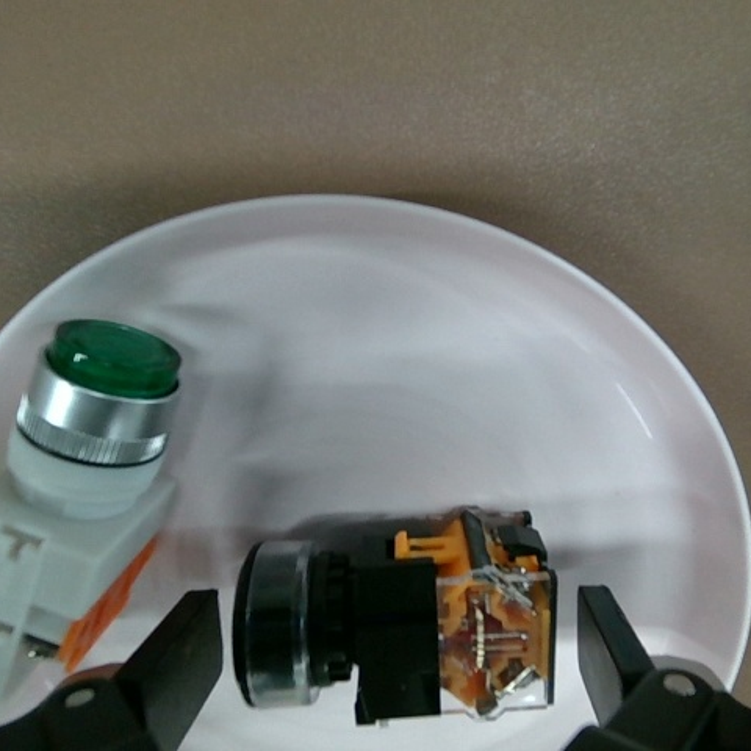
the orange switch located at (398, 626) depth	12.4 cm.
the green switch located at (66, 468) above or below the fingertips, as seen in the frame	Above.
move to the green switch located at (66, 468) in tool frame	Left: 5.8 cm, up: 4.9 cm, back: 4.7 cm.
